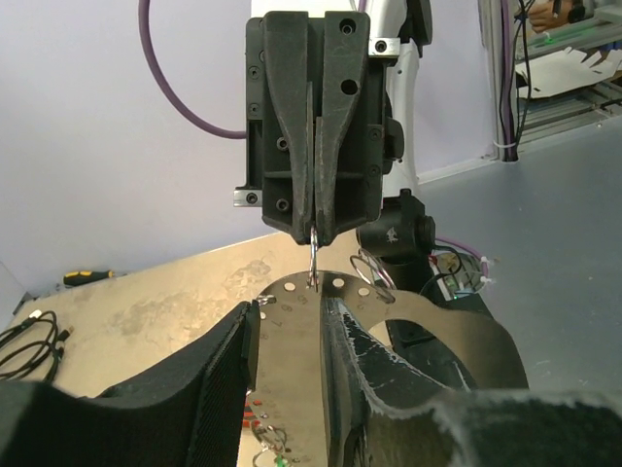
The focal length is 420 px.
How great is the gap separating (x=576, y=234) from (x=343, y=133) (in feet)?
1.718

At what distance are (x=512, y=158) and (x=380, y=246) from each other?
0.407m

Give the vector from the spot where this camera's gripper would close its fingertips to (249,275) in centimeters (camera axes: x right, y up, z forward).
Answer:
(-9.9, -4.7, 56.8)

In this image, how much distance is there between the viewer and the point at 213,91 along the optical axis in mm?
706

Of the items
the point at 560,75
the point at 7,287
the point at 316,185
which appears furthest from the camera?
the point at 560,75

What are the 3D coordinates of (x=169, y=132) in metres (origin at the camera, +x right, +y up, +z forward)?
(-0.250, 0.178, 0.742)

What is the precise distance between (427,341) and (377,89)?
0.361 meters

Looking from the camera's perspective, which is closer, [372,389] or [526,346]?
[372,389]

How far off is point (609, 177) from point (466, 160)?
0.233 metres

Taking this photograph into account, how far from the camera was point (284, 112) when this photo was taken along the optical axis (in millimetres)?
179

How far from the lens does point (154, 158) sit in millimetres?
767

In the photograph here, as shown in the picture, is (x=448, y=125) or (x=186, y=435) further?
(x=448, y=125)

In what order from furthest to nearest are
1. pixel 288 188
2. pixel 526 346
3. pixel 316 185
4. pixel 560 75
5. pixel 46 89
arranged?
pixel 560 75 > pixel 46 89 > pixel 526 346 > pixel 288 188 > pixel 316 185

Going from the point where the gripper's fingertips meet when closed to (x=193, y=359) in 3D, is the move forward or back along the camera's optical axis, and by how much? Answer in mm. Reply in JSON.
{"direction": "back", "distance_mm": 56}

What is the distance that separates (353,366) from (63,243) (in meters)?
0.930

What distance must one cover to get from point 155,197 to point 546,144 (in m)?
0.742

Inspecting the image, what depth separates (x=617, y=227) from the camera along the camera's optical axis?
55.1cm

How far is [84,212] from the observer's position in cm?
82.2

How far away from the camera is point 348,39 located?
19.5 centimetres

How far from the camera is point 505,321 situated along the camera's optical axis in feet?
1.590

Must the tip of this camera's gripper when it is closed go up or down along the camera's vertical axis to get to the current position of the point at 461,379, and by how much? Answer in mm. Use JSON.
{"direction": "down", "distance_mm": 128}

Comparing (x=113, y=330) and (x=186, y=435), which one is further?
(x=113, y=330)

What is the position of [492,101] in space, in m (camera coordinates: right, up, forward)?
(0.314, 0.228, 0.724)

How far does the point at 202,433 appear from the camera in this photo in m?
0.084

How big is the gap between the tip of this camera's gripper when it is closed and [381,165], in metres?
0.103

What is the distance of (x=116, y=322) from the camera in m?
0.716

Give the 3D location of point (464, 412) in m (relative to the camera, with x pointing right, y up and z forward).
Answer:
(0.012, -0.014, 0.034)
